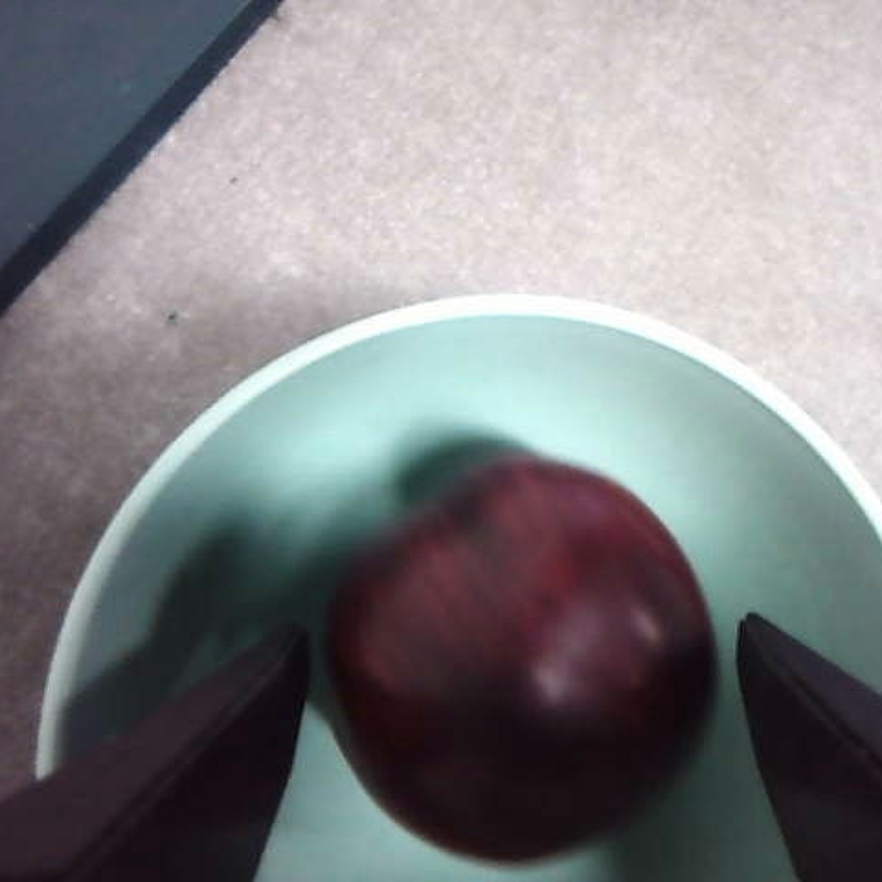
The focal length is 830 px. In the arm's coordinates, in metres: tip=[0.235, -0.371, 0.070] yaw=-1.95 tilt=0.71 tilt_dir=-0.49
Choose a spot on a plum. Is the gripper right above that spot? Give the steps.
Plum: at (522, 651)
Spot straight below the gripper: (533, 642)
Error right in the image ≈ -0.003 m
Error up in the image ≈ -0.003 m
Image right, in the arm's axes = (cos(yaw), sin(yaw)) = (cos(-1.95), sin(-1.95)) = (-0.370, -0.929)
Image up, in the arm's axes = (-sin(yaw), cos(yaw)) = (0.929, -0.370)
Move = error right × image right + error up × image up = -0.003 × (-0.370, -0.929) + (-0.003) × (0.929, -0.370) = (-0.002, 0.004) m
New position = tip + move = (0.235, -0.371) + (-0.002, 0.004) = (0.233, -0.367) m
Length of the move = √((-0.002)² + 0.004²) = 0.004 m
Lined up (within 0.02 m)? 0.004 < 0.02, so yes
